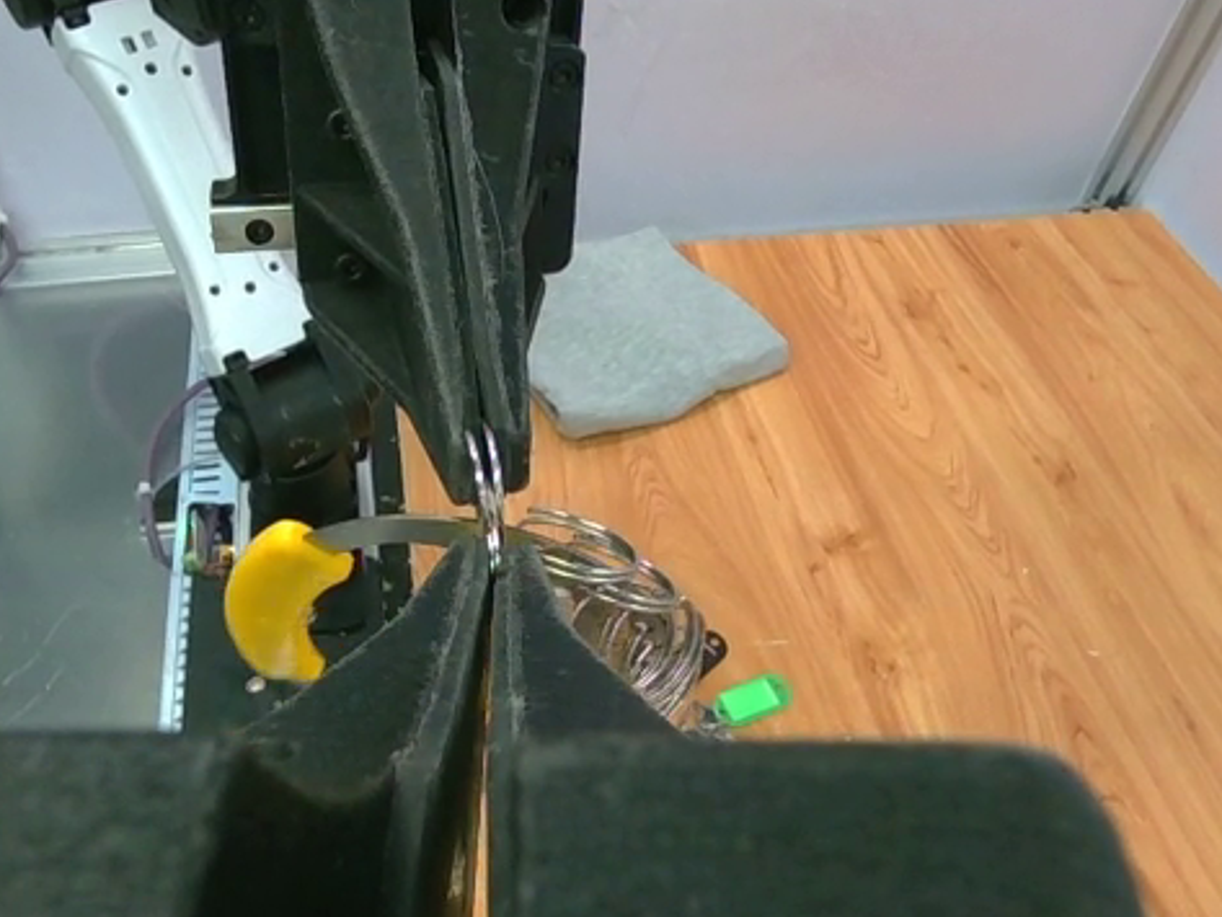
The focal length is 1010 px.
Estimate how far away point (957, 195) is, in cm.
96.0
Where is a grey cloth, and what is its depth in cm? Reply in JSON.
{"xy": [639, 337], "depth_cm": 75.6}
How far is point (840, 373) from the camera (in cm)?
77.0
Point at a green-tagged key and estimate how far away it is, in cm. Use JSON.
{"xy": [760, 698], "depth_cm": 58.5}
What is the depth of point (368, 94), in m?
0.163
